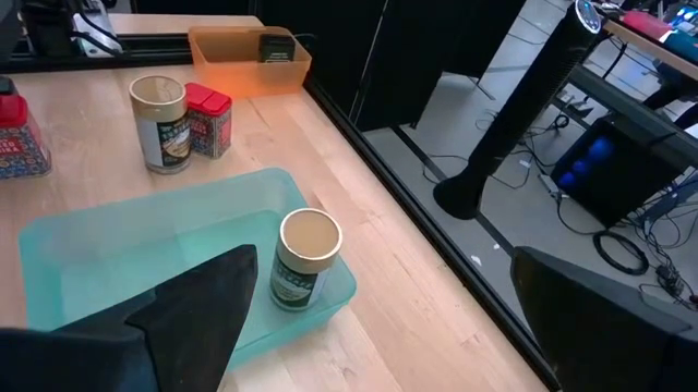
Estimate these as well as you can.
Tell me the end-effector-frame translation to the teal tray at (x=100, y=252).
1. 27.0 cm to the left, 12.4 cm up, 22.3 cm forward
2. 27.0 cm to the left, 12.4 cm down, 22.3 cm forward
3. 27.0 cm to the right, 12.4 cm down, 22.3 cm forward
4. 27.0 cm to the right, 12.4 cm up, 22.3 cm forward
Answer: 2.
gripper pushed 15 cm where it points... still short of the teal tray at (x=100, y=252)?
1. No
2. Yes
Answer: 2.
